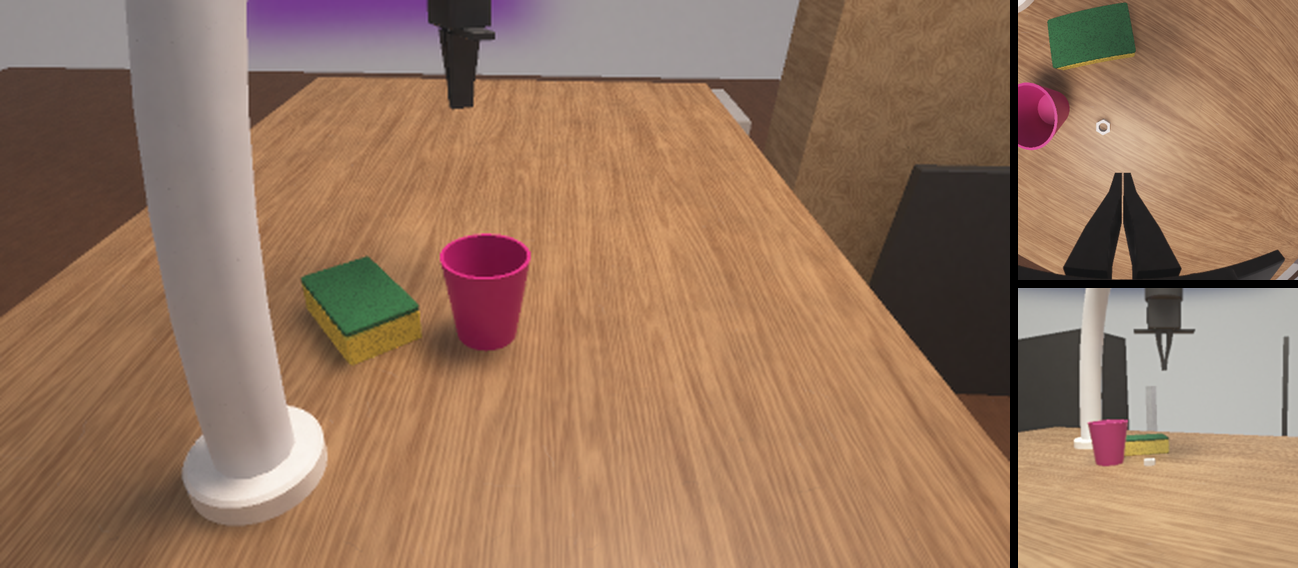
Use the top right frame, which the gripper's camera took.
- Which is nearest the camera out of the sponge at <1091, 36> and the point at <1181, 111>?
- The sponge at <1091, 36>.
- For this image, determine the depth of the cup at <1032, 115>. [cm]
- ~22.4 centimetres.
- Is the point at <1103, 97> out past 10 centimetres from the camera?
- Yes.
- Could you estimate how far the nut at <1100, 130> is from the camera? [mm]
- ~259 millimetres.
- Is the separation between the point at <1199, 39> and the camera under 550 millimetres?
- Yes.
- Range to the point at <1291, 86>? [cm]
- ~29.7 centimetres.
